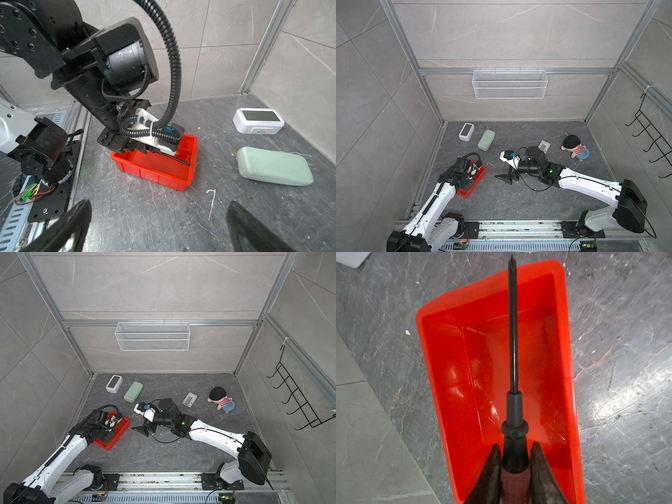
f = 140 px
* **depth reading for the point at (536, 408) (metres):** 0.165
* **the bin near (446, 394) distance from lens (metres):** 0.154
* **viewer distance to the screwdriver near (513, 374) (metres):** 0.070
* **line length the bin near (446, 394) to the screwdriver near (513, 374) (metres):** 0.106
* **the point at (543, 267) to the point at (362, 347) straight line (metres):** 0.352
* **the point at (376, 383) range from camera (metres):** 0.289
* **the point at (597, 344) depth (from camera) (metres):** 0.132
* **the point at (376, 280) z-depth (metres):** 0.243
